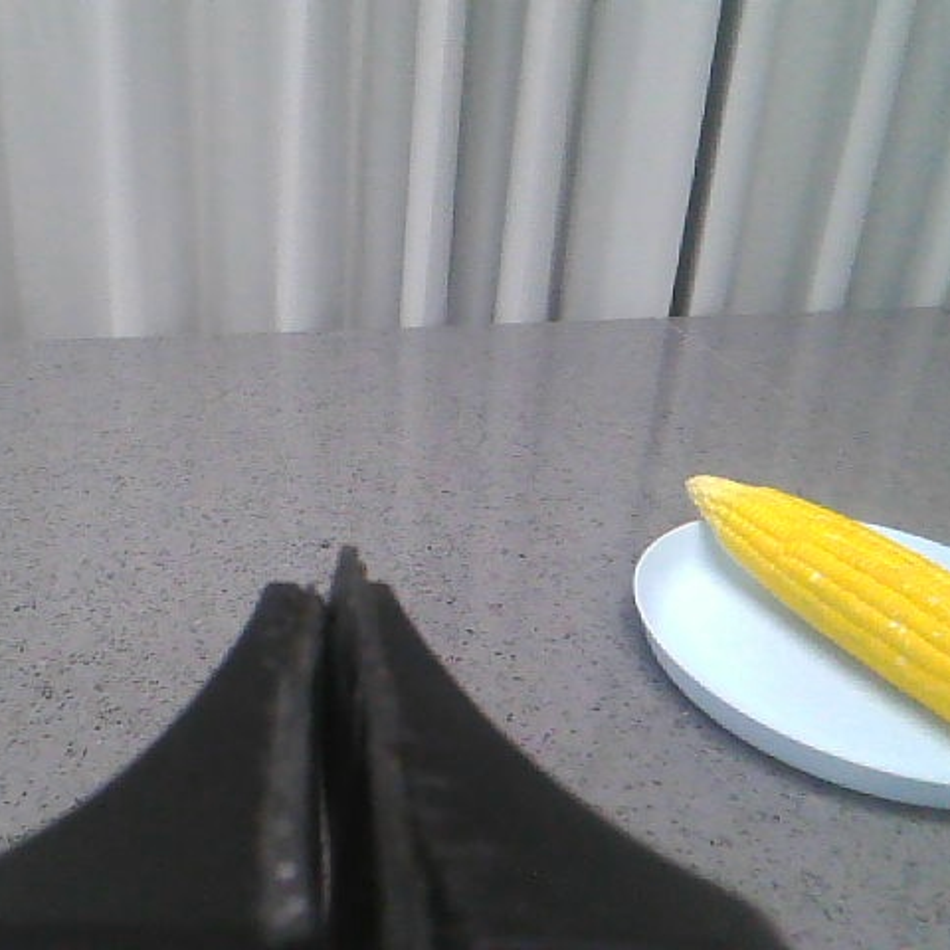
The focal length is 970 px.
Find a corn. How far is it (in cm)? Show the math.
Position in the image: (846, 584)
Opposite edges: (812, 624), (878, 533)
Apparent span = sqrt((878 - 812)^2 + (624 - 533)^2) = 112 px
Real span ≈ 4.9 cm
Distance from the camera = focal length * real span / apparent span = 970 * 4.9 / 112 = 42.4 cm
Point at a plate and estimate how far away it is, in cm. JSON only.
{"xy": [727, 654], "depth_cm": 40.7}
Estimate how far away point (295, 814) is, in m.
0.07
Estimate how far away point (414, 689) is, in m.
0.09
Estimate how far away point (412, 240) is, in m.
0.79
